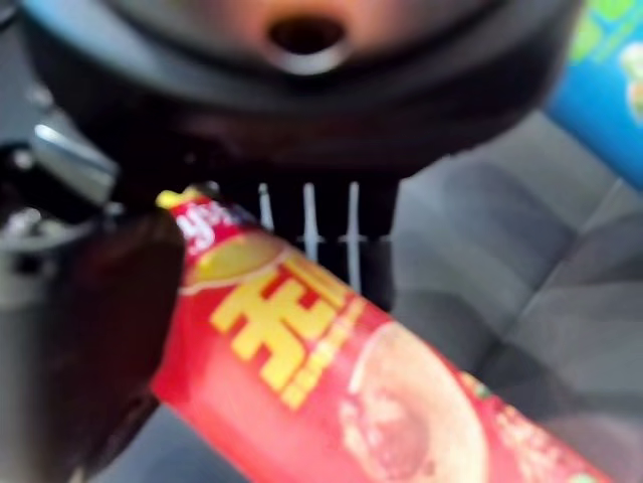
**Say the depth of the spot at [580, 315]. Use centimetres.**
It's 19 centimetres away.

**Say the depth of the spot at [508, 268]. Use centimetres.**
It's 25 centimetres away.

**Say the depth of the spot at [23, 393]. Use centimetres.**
It's 6 centimetres away.

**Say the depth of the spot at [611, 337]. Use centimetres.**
It's 16 centimetres away.

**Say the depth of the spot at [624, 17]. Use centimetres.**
It's 11 centimetres away.

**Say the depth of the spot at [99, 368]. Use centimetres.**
It's 7 centimetres away.

